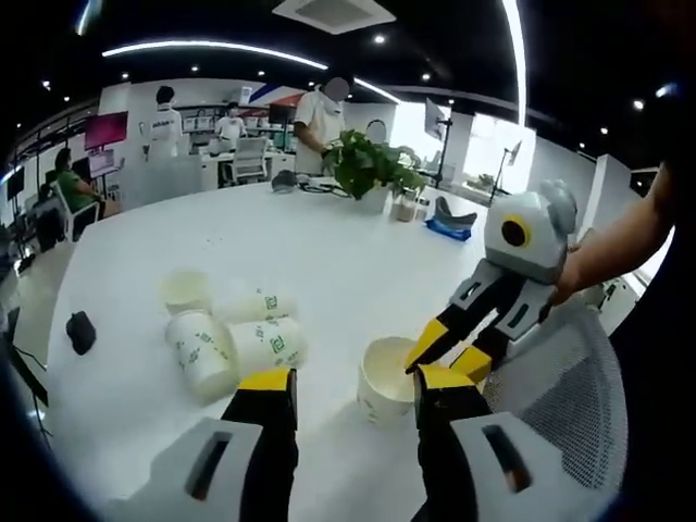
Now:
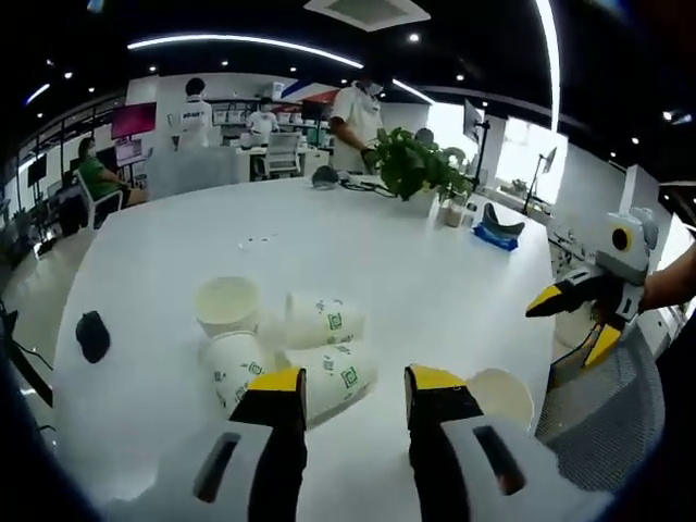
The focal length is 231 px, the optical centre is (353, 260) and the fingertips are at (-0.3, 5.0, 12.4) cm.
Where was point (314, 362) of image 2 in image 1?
[249, 332]
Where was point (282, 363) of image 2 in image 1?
[227, 336]
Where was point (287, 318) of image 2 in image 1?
[233, 300]
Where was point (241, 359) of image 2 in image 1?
[196, 331]
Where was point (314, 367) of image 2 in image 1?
[249, 335]
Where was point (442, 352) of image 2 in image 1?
[376, 331]
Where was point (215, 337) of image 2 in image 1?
[176, 315]
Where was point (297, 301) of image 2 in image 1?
[242, 288]
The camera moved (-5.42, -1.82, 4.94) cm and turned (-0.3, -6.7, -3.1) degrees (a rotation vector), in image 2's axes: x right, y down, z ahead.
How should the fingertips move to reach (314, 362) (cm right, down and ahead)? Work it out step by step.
In image 1: (249, 332)
Lens distortion: large, but it has little effect on this depth
Corrected for the turn = (249, 332) rotated by (0.3, 6.7, 3.1) degrees = (277, 323)
Disparity in y = 323 − 362 = -39 px
Pixels from centre = 323 − 260 = 63 px
Depth = (focal length × move down − pixels from centre × move ahead) ÷ disparity = (231 × (-1.82) − 63 × 4.94) ÷ (-39) = (-420.42 − 311.22) ÷ (-39) = -731.64 ÷ (-39) = 18.8 cm
Right of the camera ≈ -3.4 cm
Down from the camera ≈ 8.9 cm
Offset = (right, down, depth) − fingertips = (-3.4, 8.9, 18.8) − (-0.3, 5.0, 12.4) = (-3.1, 3.9, 6.4) cm
If I closed now, would that point be between the fingertips? no
